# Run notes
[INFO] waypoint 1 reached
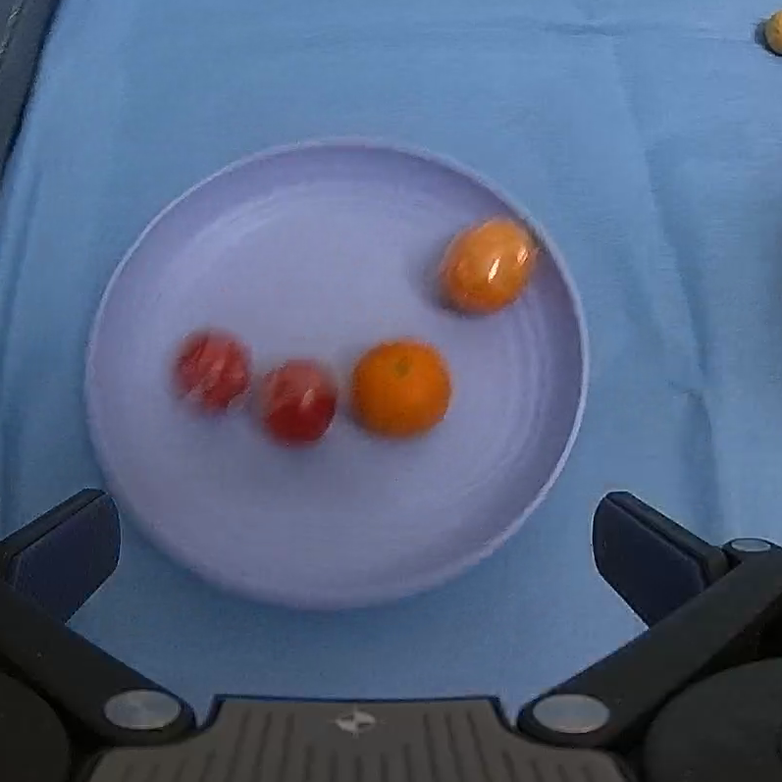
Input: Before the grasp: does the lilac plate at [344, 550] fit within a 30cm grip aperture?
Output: yes
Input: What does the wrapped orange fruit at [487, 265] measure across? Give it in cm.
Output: 3.5cm
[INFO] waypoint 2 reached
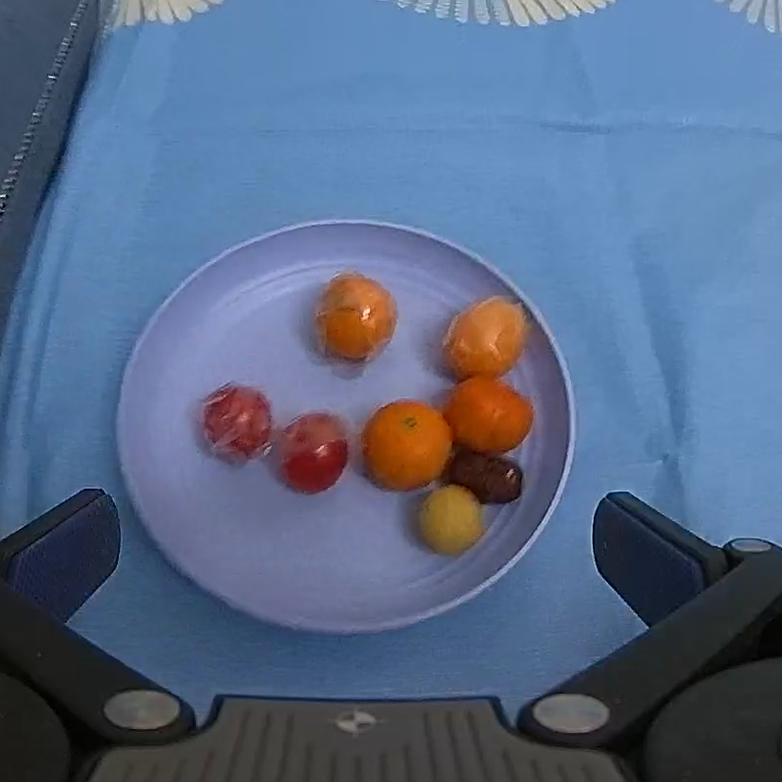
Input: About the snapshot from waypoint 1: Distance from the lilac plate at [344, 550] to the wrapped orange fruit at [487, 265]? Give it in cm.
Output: 12.5cm
